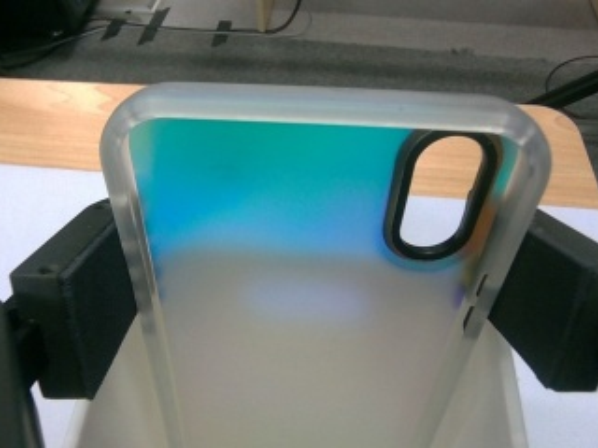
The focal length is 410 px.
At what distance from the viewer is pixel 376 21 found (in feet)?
4.69

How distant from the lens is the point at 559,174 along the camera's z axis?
0.28 meters

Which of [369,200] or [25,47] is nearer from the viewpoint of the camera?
[369,200]

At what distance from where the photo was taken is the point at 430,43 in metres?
1.37

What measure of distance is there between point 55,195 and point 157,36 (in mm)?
1367

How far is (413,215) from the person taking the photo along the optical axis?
234mm

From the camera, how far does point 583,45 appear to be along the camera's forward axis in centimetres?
137.1

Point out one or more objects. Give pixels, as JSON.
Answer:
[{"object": "phone case", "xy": [318, 271]}]

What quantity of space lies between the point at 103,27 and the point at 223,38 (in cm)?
44.5

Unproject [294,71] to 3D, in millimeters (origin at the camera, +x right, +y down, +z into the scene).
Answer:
(-17, -489, 1302)

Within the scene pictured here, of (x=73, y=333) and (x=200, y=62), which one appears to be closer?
(x=73, y=333)

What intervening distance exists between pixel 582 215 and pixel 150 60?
1.38m

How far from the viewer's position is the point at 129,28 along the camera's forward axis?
140.5cm

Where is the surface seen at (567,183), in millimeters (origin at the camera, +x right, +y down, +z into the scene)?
(173, -26, 272)

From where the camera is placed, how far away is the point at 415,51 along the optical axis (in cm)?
135.0

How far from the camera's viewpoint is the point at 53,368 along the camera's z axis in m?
0.07

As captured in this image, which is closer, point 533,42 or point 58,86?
point 58,86

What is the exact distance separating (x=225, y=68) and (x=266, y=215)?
135.3 centimetres
